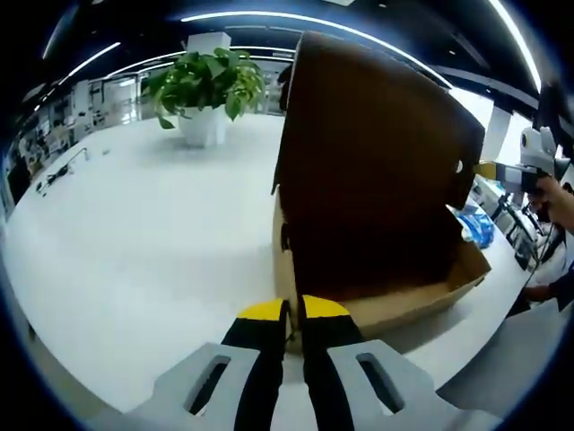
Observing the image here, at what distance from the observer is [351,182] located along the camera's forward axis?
20.8 cm

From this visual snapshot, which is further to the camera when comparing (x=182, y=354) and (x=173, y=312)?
(x=173, y=312)

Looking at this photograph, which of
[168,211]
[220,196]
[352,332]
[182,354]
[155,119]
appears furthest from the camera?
[155,119]

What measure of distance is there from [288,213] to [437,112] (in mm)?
226

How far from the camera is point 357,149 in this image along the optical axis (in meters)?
0.183

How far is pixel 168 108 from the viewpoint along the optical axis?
38.7 centimetres

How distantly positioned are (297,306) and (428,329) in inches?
8.59

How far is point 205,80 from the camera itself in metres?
0.329

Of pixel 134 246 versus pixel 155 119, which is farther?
pixel 155 119

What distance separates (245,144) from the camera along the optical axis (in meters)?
0.546

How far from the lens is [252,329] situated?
0.072 m

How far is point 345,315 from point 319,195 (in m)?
0.151

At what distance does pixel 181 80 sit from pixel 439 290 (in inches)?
25.98

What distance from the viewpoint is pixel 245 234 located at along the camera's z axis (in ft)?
0.866

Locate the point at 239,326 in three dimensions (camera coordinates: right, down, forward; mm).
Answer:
(-25, 52, 74)

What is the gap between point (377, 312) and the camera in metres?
0.180

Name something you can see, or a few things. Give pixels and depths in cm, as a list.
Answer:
- shoe box (377, 224): 25.5 cm
- white table (134, 242): 20.6 cm

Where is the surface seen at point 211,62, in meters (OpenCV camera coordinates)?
(-0.187, -0.341, 0.294)
